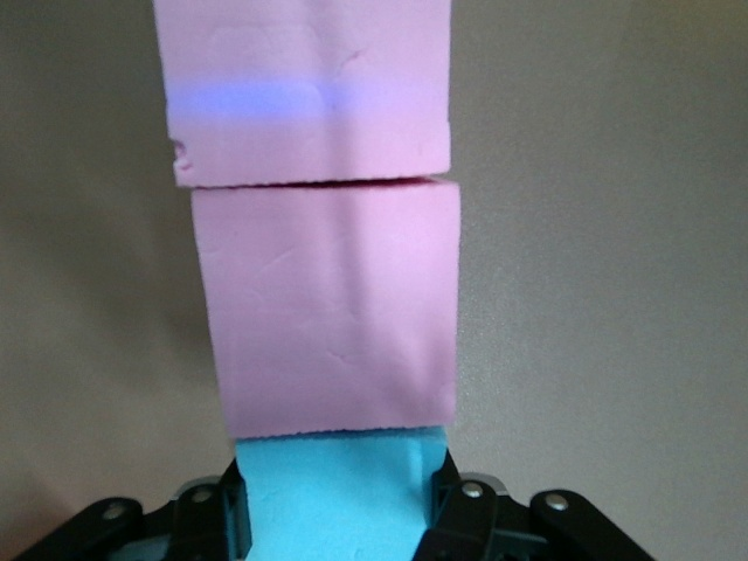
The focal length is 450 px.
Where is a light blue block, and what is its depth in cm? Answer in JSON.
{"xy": [333, 496], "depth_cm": 11.7}
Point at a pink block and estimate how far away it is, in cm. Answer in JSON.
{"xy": [331, 281], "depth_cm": 10.3}
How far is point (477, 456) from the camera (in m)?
0.194
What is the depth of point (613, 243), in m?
0.172
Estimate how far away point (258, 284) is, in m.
0.102
